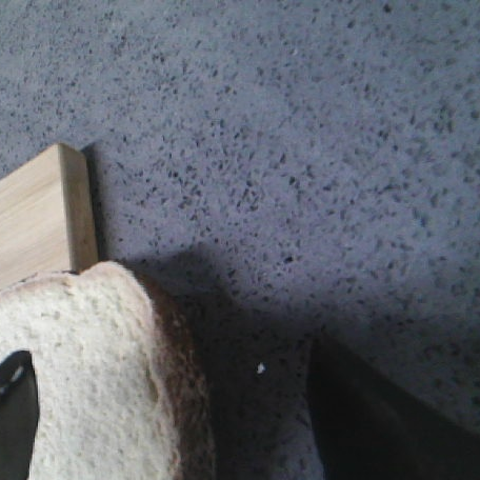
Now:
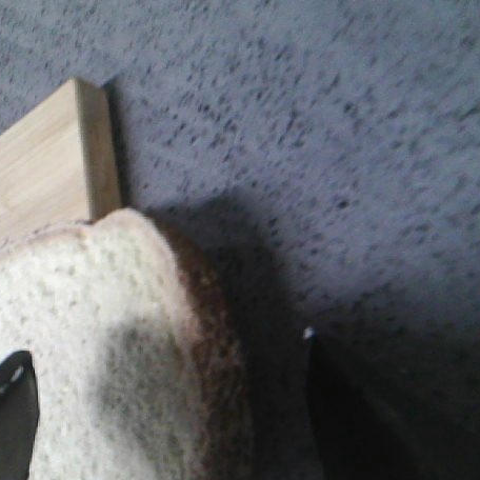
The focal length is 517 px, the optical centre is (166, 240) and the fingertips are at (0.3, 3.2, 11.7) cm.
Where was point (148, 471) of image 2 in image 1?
out of view
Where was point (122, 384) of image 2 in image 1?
[103, 416]
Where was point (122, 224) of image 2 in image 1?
[105, 274]
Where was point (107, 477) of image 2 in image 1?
out of view
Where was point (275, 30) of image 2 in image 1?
[234, 113]
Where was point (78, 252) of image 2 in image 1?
[63, 298]
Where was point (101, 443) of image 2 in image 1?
[83, 470]
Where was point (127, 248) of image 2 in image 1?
[109, 295]
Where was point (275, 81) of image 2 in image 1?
[234, 156]
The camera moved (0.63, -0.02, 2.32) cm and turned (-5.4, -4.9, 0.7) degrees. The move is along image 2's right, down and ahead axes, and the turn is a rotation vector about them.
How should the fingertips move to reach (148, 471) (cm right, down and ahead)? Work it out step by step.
Match in image 1: out of view, so can't triangulate
Depth ≈ 12.0 cm
Right of the camera = (x - centre x) · depth / focal length = (148 - 166) · 12.0 / 517 = -0.4 cm
Down from the camera = (y - centre y) · depth / focal length = (471 - 240) · 12.0 / 517 = 5.4 cm
From the fingertips = (right, down, depth) - fingertips = (-0.4, 5.4, 12.0) - (0.3, 3.2, 11.7) = (-0.7, 2.2, 0.3) cm
Would closing now pinch that exact spot? no
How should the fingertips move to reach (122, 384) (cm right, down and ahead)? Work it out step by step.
Match in image 1: (103, 416)
Lens distortion: small
With the camera's turn undone = (103, 416) rotated by (5.4, 4.9, -0.7) degrees = (150, 363)
Disparity in x = 150 - 122 = 28 px
Pixels from centre = 150 - 166 = -16 px
Depth = (focal length · move right - pixels from centre · move ahead) / disparity = (517 · 0.63 - (-16) · 2.32) / 28 = (325.71 - (-37.12)) / 28 = 362.83 / 28 = 13.0 cm
Right of the camera = (x - centre x) · depth / focal length = (122 - 166) · 13.0 / 517 = -1.1 cm
Down from the camera = (y - centre y) · depth / focal length = (384 - 240) · 13.0 / 517 = 3.6 cm
From the fingertips = (right, down, depth) - fingertips = (-1.1, 3.6, 13.0) - (0.3, 3.2, 11.7) = (-1.4, 0.4, 1.3) cm
Would closing now pinch that exact spot? maybe
